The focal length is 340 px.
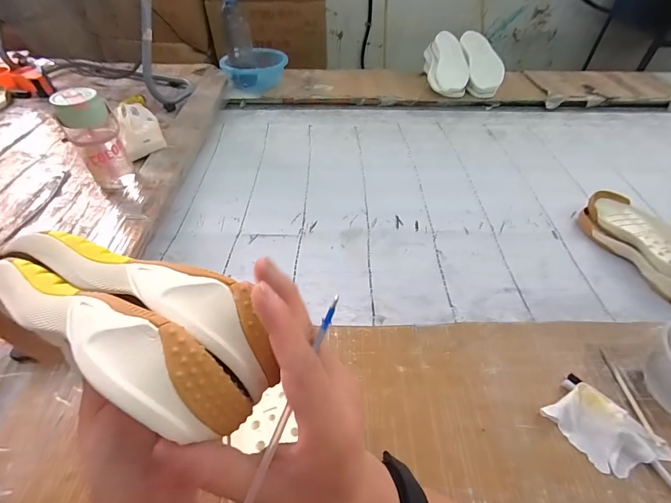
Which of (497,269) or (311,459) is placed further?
(497,269)

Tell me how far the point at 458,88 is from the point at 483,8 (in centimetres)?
156.3

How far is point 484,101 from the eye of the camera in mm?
1155

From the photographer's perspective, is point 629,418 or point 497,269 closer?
point 629,418

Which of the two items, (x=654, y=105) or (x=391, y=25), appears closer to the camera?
(x=654, y=105)

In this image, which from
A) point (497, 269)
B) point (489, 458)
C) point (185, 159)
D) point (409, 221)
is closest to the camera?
point (489, 458)

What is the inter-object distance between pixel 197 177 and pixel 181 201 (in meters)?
0.090

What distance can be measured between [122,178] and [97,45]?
1.360 m

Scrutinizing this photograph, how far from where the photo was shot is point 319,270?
0.632 m

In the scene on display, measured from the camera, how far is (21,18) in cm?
102.9

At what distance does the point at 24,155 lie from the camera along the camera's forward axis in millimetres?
824

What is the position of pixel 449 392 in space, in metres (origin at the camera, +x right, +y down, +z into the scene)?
(0.149, 0.184, 0.444)

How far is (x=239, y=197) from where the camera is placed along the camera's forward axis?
2.619 ft

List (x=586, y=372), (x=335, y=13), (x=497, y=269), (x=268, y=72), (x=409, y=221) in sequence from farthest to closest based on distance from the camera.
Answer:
(x=335, y=13), (x=268, y=72), (x=409, y=221), (x=497, y=269), (x=586, y=372)

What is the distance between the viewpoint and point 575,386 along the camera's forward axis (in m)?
0.437

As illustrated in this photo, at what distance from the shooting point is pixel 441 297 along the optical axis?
0.591 meters

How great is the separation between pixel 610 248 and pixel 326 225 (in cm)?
58.7

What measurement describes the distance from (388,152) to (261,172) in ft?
1.131

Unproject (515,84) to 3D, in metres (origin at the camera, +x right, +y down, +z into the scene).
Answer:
(0.619, -0.575, 1.174)

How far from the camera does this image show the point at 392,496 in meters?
0.203

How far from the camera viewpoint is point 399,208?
0.761 meters

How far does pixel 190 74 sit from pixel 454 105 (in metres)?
0.944

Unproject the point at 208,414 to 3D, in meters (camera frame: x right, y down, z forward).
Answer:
(-0.054, 0.070, 0.146)
